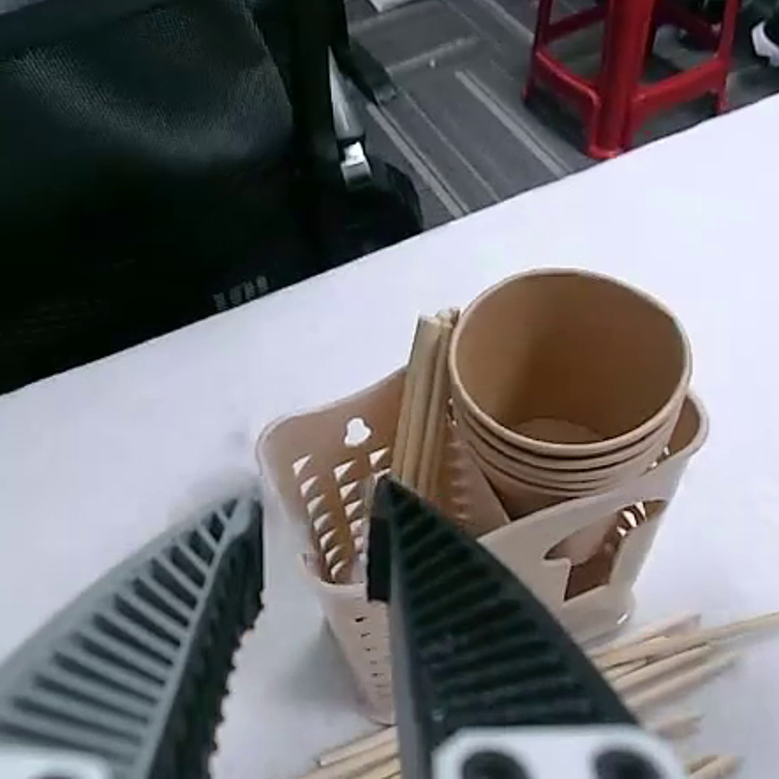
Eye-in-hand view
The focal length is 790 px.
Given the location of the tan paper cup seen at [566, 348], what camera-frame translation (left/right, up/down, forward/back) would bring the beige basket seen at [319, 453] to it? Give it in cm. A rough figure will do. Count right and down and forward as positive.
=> +9, -4, -2
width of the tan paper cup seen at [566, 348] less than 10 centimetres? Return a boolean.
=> True
